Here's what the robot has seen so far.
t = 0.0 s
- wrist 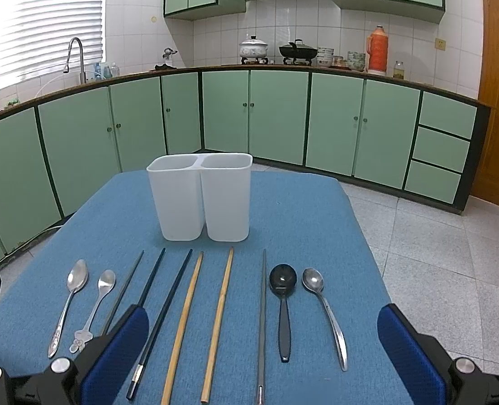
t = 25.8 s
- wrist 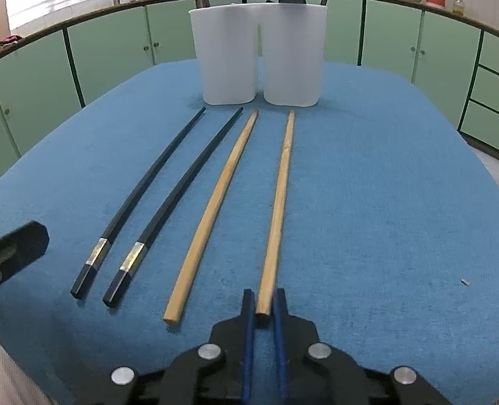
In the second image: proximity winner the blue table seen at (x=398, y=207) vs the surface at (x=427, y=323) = The surface at (x=427, y=323).
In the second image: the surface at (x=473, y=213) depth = 164 mm.
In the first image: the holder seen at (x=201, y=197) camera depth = 410 mm.
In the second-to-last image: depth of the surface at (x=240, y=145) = 2217 mm.
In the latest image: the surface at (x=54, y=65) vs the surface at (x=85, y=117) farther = The surface at (x=54, y=65).
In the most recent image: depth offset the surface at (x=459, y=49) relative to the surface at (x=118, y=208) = 862 mm.
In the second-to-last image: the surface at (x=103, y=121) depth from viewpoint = 1477 mm.
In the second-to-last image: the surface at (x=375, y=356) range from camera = 242 mm.
